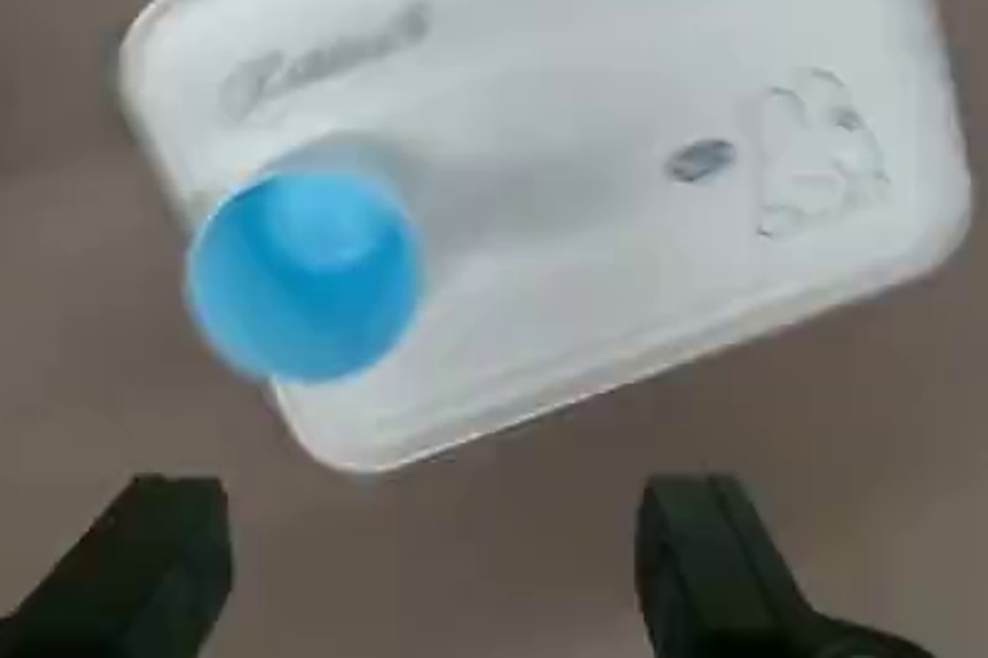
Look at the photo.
(1) In this picture, how far from the camera is the blue cup? Measure in centimetres. No need to be exact.
Solution: 39 cm.
(2) From the blue cup seen at (308,270), how far is the white tray seen at (546,115)? Measure in centimetres. No need to be exact.
Solution: 11 cm.
(3) gripper aperture needed for the blue cup? Measure in centimetres. No need to be exact.
Solution: 8 cm.
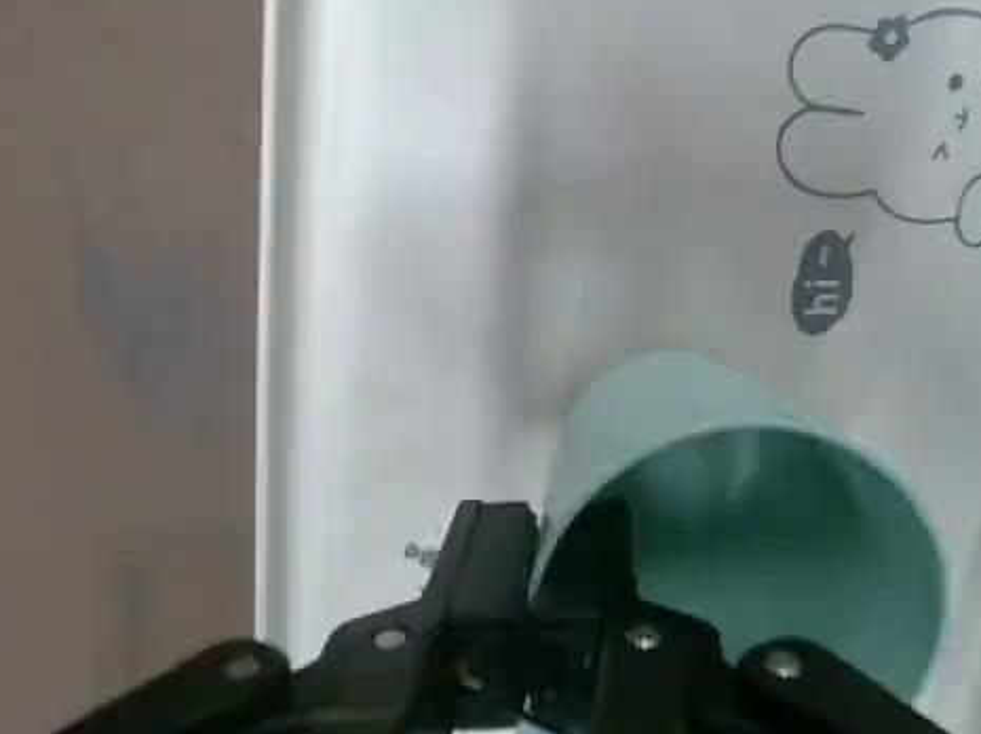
(4) In this picture, how far from the camera is the line-drawn animal? Measure in centimetres. No need to be exact.
Solution: 20 cm.
(5) From the line-drawn animal seen at (908,123), how far is the small dark bubble seen at (823,283)? Measure in centimetres. No need to be exact.
Solution: 5 cm.
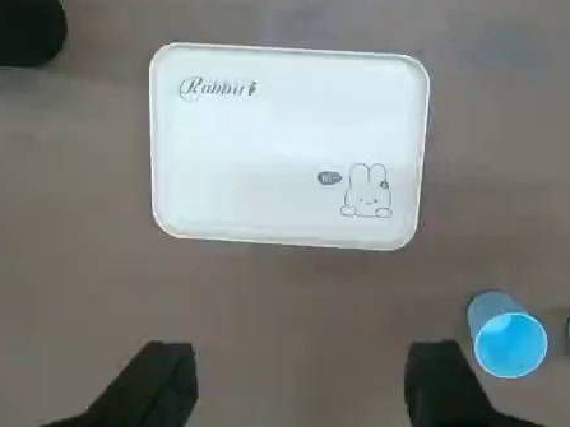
(6) In this picture, how far from the camera is the white tray? Measure in centimetres. No need to be exact.
Solution: 56 cm.
(7) From the white tray seen at (291,147), how far is the blue cup seen at (509,335)? Measure in centimetres. No need to be exact.
Solution: 34 cm.
